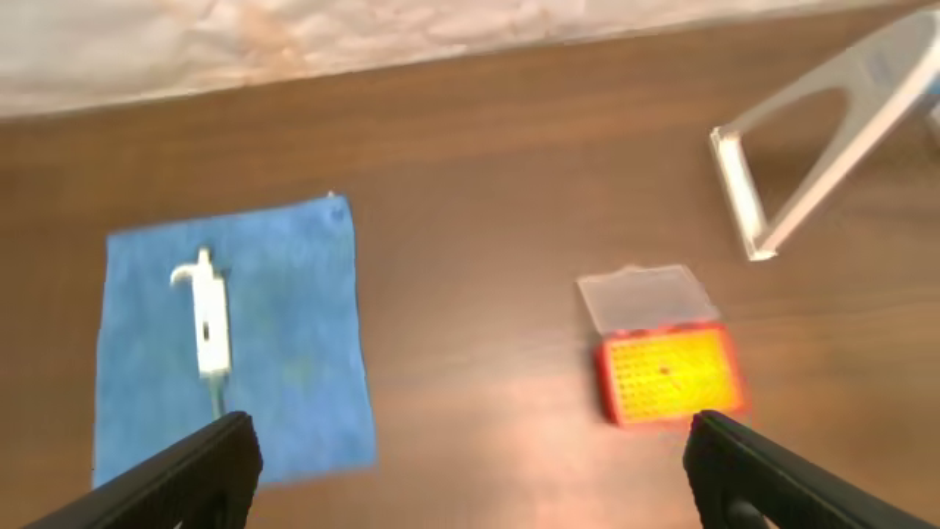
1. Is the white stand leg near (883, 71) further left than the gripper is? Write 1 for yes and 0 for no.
0
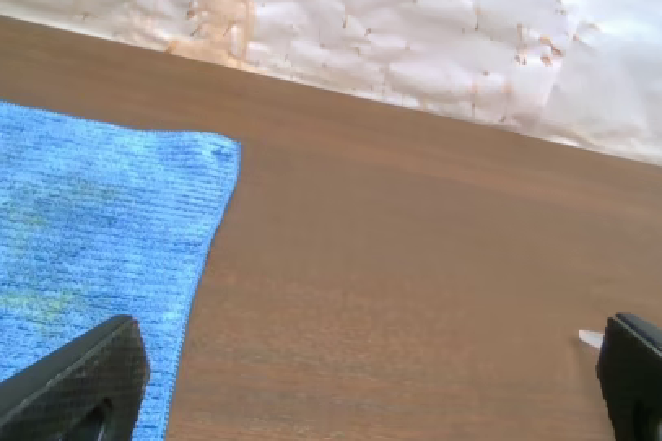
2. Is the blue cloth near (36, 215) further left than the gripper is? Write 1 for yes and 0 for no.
1
